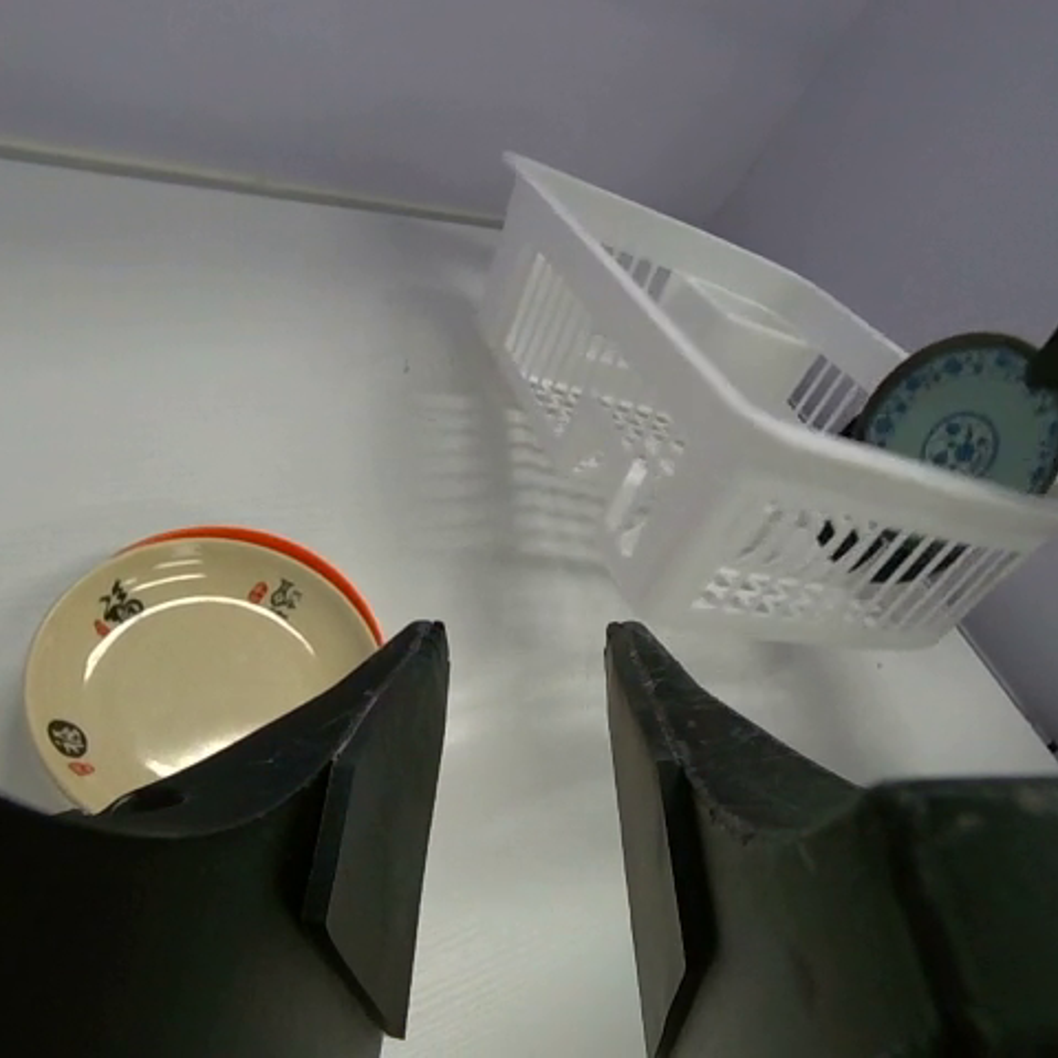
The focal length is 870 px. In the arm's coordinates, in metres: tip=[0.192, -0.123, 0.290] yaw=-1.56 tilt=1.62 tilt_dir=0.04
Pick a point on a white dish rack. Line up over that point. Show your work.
White dish rack: at (691, 380)
Spot straight below the gripper: (204, 1016)
Gap right in the picture: about 0.130 m
Gap up in the picture: about 0.258 m
Picture right, in the arm's axes = (cos(yaw), sin(yaw)) = (cos(-1.56), sin(-1.56)) = (0.011, -1.000)
Picture up, in the arm's axes = (-sin(yaw), cos(yaw)) = (1.000, 0.011)
Move = gap right * picture right + gap up * picture up = 0.130 * (0.011, -1.000) + 0.258 * (1.000, 0.011) = (0.259, -0.127) m
Goal = tip + move = (0.192, -0.123) + (0.259, -0.127) = (0.451, -0.250) m
Distance to move = sqrt(0.259^2 + (-0.127)^2) = 0.288 m
Lined up to begin with (within 0.02 m)? 0.288 >= 0.02, so no
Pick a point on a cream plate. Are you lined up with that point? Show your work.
Cream plate: at (181, 644)
Spot straight below the gripper: (204, 1016)
Gap right in the picture: about -0.052 m
Gap up in the picture: about 0.147 m
Picture right, in the arm's axes = (cos(yaw), sin(yaw)) = (cos(-1.56), sin(-1.56)) = (0.011, -1.000)
Picture up, in the arm's axes = (-sin(yaw), cos(yaw)) = (1.000, 0.011)
Move = gap right * picture right + gap up * picture up = -0.052 * (0.011, -1.000) + 0.147 * (1.000, 0.011) = (0.146, 0.054) m
Goal = tip + move = (0.192, -0.123) + (0.146, 0.054) = (0.338, -0.069) m
Distance to move = sqrt(0.146^2 + 0.054^2) = 0.156 m
Lined up (within 0.02 m)? 0.156 >= 0.02, so no
